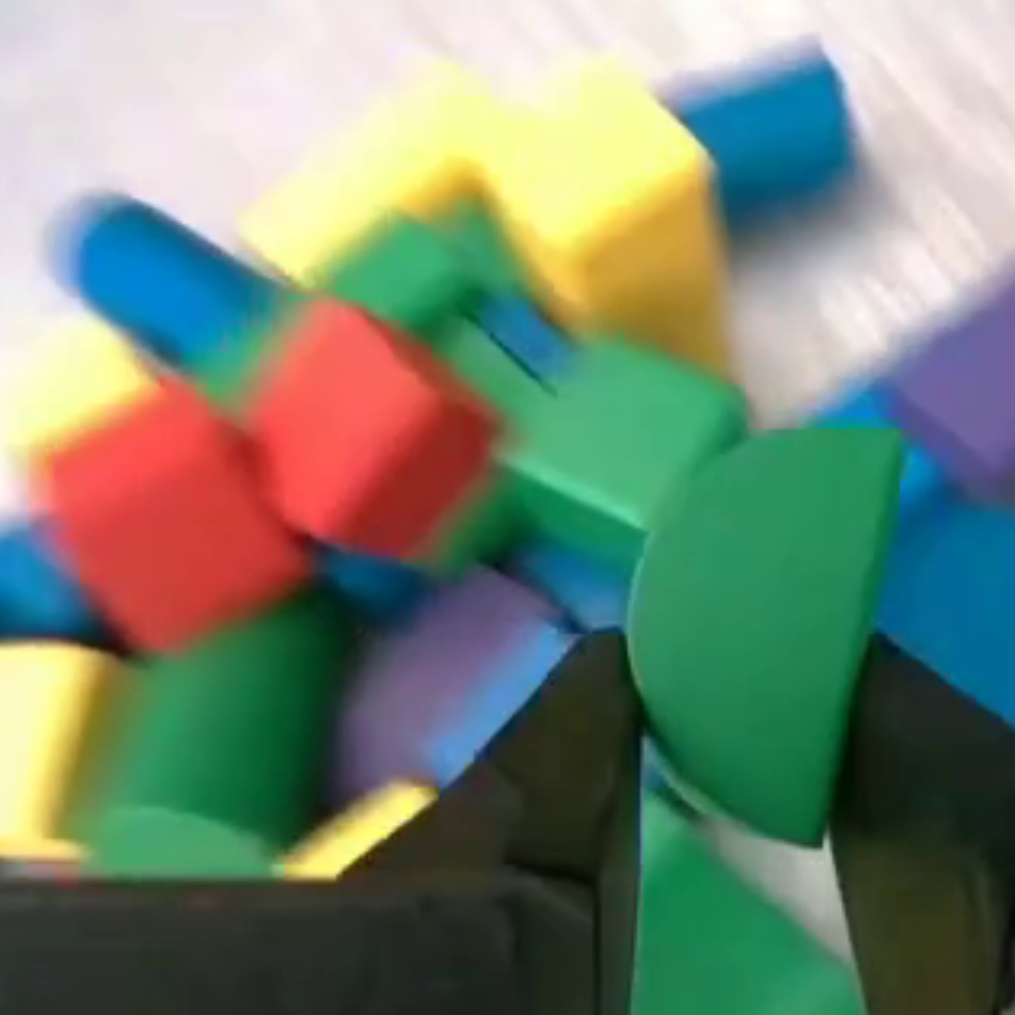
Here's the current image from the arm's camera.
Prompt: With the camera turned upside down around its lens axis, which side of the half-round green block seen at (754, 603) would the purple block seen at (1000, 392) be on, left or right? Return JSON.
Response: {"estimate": "left"}

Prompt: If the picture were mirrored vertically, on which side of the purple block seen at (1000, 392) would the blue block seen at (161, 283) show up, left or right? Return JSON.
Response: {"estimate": "left"}

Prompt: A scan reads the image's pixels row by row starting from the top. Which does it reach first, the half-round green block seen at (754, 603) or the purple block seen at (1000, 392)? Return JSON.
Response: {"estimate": "the purple block"}

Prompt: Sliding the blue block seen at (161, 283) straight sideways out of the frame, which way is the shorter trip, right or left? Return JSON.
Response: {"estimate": "left"}

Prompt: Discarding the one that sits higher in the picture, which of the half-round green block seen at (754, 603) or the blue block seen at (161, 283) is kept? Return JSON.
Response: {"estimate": "the half-round green block"}

